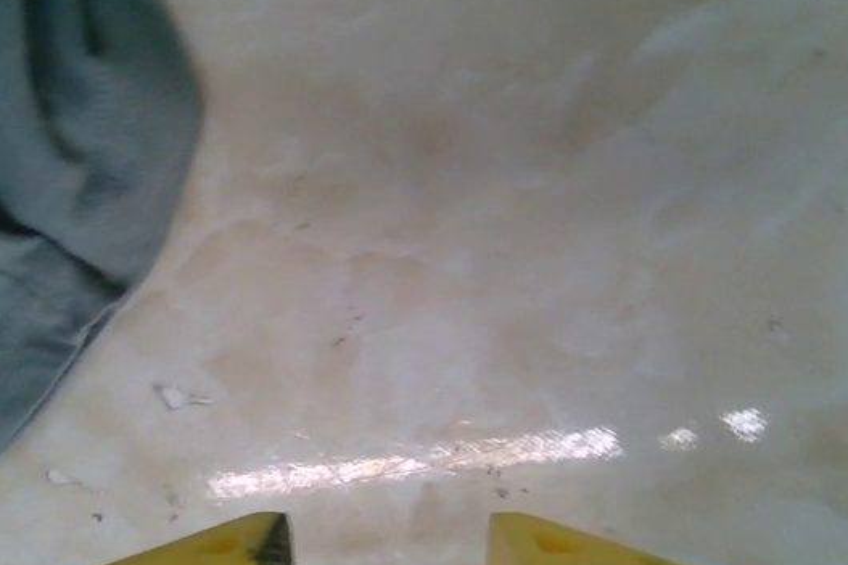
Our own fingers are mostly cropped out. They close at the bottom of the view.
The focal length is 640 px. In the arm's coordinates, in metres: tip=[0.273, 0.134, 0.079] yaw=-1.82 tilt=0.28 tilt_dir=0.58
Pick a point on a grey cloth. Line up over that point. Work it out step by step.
Grey cloth: pixel (36, 108)
Spot straight below the gripper: (445, 372)
Offset right in the image ≈ -0.089 m
Offset up in the image ≈ 0.064 m
Image right, in the arm's axes = (cos(yaw), sin(yaw)) = (cos(-1.82), sin(-1.82)) = (-0.247, -0.969)
Image up, in the arm's axes = (-sin(yaw), cos(yaw)) = (0.969, -0.247)
Move = offset right × image right + offset up × image up = -0.089 × (-0.247, -0.969) + 0.064 × (0.969, -0.247) = (0.084, 0.070) m
New position = tip + move = (0.273, 0.134) + (0.084, 0.070) = (0.357, 0.204) m
Distance to move = √(0.084² + 0.070²) = 0.109 m
Lined up before moving (within 0.02 m)? 0.109 ≥ 0.02, so no
